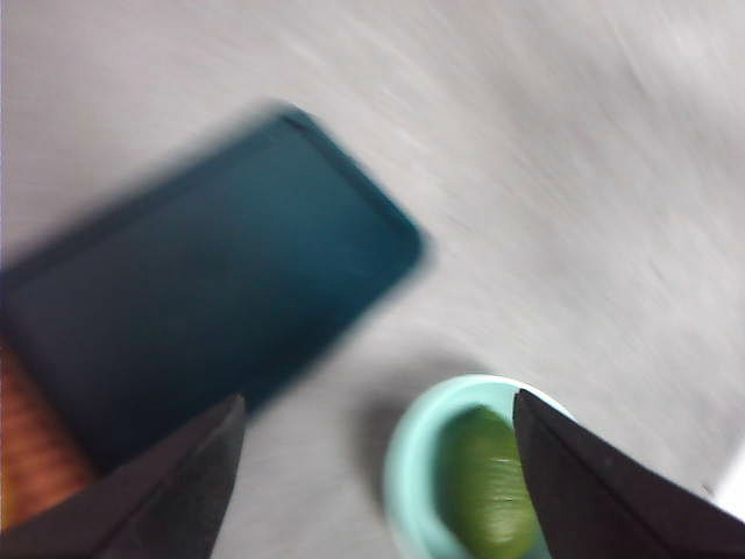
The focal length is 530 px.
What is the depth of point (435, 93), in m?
0.434
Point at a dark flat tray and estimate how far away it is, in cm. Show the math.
Location: (199, 292)
Edge pixels: (40, 386), (385, 193)
Span in pixels = √((385 - 40)² + (386 - 193)²) = 395 px
Physical span ≈ 24.2 cm
Depth = focal length · physical span / span in pixels = 530 · 24.2 / 395 = 32.5 cm
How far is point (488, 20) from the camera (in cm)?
47.7
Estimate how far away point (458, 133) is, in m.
0.424
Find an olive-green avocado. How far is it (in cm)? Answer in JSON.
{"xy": [489, 482], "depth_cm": 28.3}
